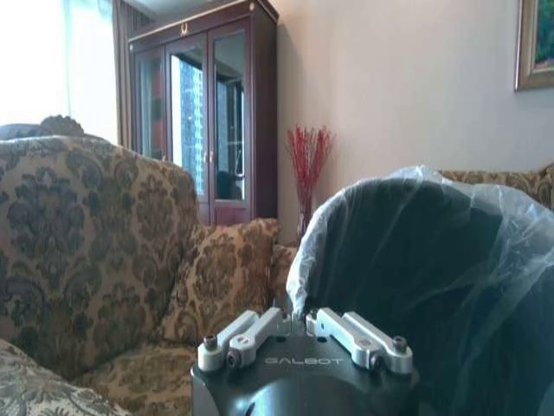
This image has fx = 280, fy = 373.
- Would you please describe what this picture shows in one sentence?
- A robot gripper points into a living room with a floral-patterned sofa, a dark wooden glass-door cabinet, a vase of red branches and a large dark rounded object draped in clear plastic.
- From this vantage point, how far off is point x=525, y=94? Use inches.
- 74.4 inches
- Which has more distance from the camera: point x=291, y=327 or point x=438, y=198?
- Point x=438, y=198
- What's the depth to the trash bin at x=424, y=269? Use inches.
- 9.8 inches
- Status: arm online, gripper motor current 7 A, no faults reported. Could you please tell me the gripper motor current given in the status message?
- 7 A
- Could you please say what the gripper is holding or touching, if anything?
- The gripper's fingertips appear to be at the edge of the clear plastic film.
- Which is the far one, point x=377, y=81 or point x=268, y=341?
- Point x=377, y=81
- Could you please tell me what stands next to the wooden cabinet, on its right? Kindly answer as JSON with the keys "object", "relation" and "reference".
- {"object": "vase of red branches", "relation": "next to", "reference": "wooden cabinet"}
